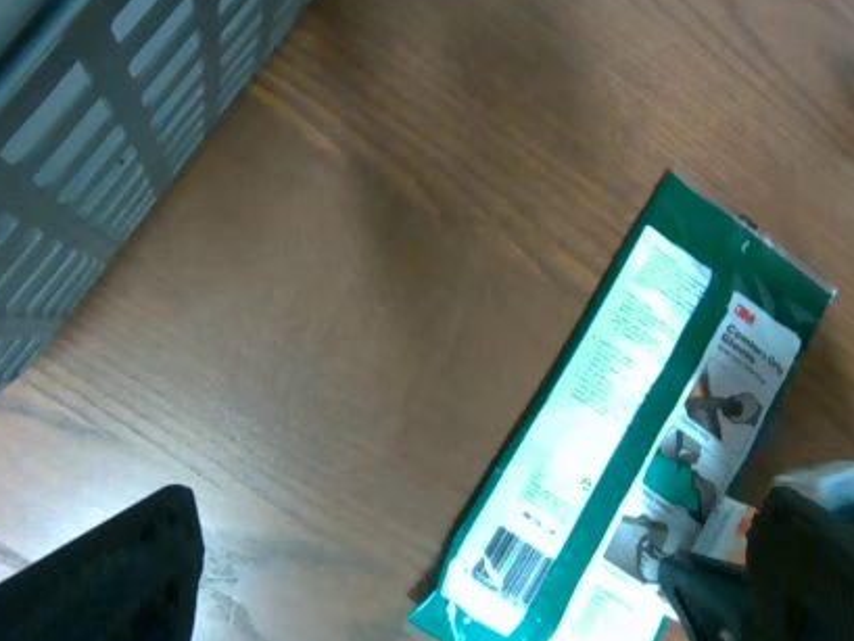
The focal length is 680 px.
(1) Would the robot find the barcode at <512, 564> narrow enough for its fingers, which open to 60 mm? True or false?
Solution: true
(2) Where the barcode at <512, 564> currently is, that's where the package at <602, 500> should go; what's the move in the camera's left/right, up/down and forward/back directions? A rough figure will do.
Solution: 51 mm left, 29 mm down and 17 mm back
